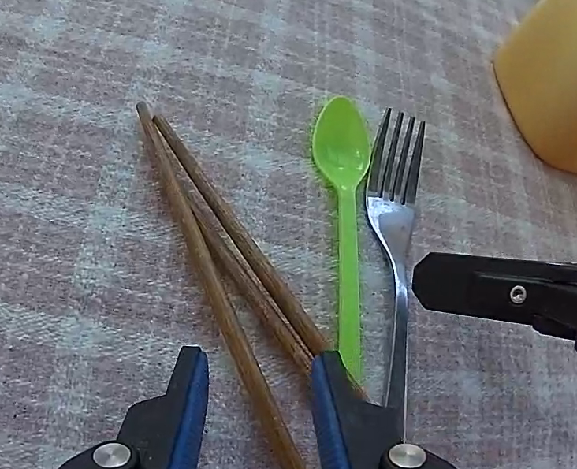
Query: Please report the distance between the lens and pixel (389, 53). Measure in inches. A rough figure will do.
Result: ~10 in.
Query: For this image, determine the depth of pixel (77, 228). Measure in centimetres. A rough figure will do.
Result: ~15 cm.
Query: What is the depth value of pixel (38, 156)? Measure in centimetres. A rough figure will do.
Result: ~15 cm.
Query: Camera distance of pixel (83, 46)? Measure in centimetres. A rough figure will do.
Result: ~17 cm.
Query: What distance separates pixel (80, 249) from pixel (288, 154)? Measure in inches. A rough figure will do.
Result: ~3 in.
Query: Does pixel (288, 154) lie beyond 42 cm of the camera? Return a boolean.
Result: False
